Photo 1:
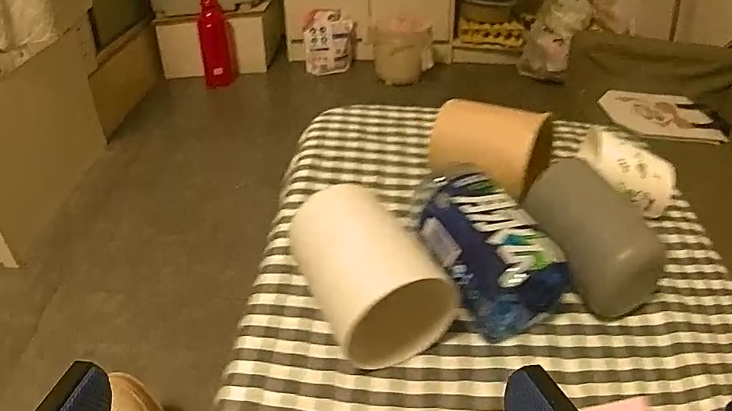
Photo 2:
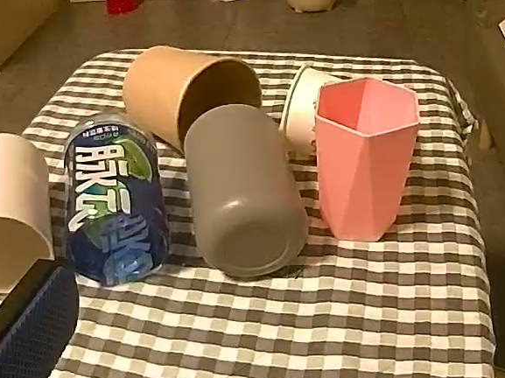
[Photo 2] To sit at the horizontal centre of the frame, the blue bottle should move right.
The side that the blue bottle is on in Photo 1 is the right.
